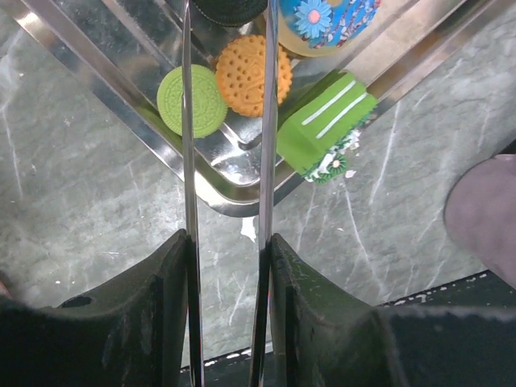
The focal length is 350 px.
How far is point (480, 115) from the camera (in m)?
0.26
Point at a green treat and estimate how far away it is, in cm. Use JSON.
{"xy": [314, 133], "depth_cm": 19.9}
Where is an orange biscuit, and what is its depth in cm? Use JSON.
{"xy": [240, 68], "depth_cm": 20.7}
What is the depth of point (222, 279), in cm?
27.9
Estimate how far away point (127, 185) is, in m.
0.24
